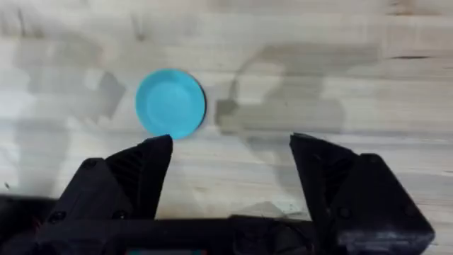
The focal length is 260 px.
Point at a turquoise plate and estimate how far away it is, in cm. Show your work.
Location: (170, 103)
Opposite edges: (135, 103), (206, 103)
Size in pixels = 206 − 135 = 71 px
Real size ≈ 11.7 cm
Distance = focal length × real size / size in pixels = 260 × 11.7 / 71 = 42.8 cm
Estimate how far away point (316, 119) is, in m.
0.41
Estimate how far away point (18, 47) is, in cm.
42.8
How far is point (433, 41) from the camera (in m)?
0.37
